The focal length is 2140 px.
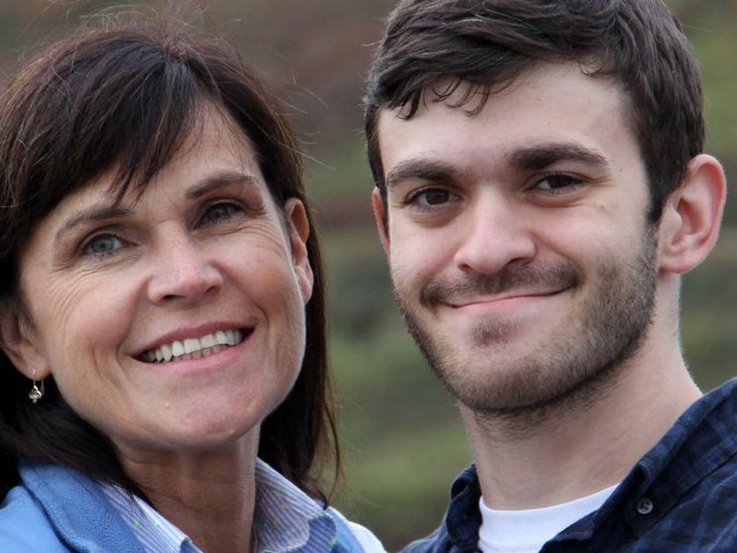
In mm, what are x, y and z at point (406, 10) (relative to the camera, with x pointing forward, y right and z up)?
(3912, 68, 486)

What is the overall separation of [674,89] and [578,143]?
26cm

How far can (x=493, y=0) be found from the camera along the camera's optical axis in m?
3.74

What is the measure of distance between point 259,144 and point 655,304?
3.23 ft

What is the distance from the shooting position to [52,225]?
13.5 ft

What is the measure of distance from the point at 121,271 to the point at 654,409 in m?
1.05

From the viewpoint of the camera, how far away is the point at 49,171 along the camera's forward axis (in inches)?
159

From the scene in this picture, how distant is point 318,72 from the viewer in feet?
116

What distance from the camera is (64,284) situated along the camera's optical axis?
412cm

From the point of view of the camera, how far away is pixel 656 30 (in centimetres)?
382

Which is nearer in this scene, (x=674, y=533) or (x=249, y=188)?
(x=674, y=533)

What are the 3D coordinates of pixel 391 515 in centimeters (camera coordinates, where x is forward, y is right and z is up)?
(2329, 25, -260)

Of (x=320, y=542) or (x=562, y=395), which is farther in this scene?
(x=320, y=542)

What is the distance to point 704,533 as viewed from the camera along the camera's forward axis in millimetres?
3550

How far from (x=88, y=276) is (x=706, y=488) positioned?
1.26 meters

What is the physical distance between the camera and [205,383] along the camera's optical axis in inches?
162

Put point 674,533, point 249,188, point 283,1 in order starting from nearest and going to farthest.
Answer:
point 674,533 < point 249,188 < point 283,1

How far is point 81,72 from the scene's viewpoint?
415 cm

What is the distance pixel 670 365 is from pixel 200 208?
98 cm

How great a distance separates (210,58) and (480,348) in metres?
1.00

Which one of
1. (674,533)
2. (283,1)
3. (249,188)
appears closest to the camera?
(674,533)

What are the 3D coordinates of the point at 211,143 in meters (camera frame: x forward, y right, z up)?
(4.21, -0.31, 0.26)
